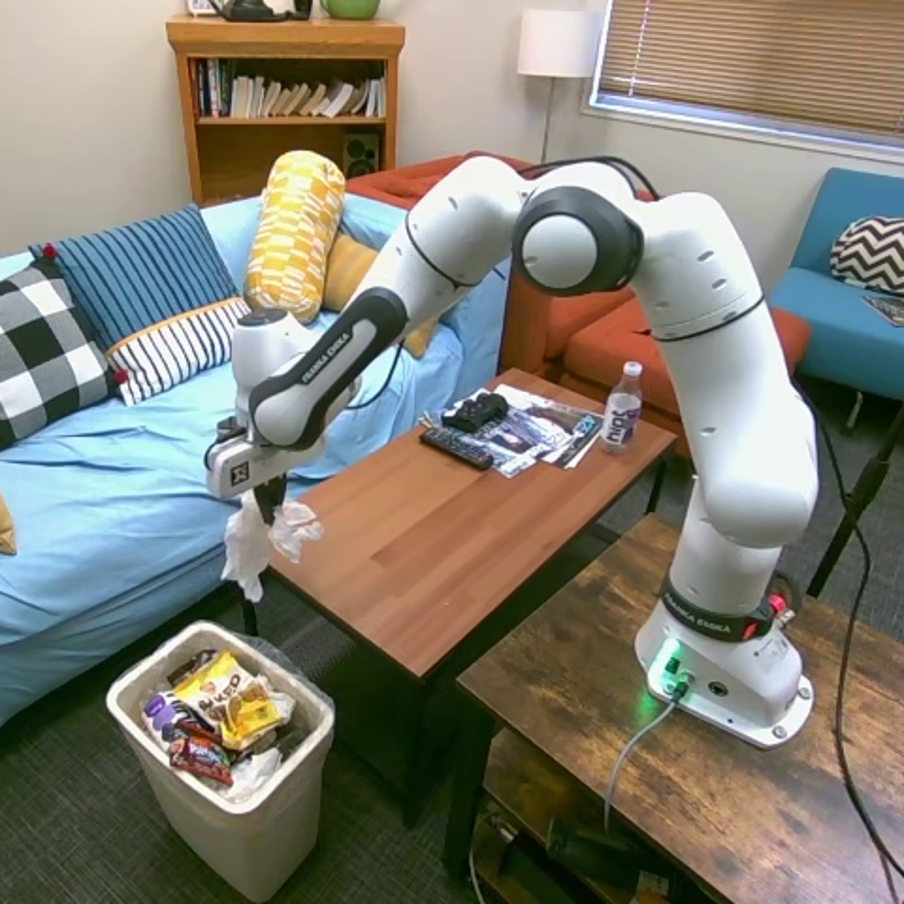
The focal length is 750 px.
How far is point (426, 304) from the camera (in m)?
0.845
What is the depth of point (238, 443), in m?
1.061
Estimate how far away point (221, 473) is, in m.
1.047
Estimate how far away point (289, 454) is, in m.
1.127
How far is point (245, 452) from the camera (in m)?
1.062
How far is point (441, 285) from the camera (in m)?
0.835
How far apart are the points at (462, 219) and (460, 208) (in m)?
0.012
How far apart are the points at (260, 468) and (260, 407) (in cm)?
19.5
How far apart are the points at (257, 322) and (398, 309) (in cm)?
23.6
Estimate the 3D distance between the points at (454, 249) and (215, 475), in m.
0.473
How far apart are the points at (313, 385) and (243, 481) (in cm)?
25.8
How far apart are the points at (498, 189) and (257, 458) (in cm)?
51.9
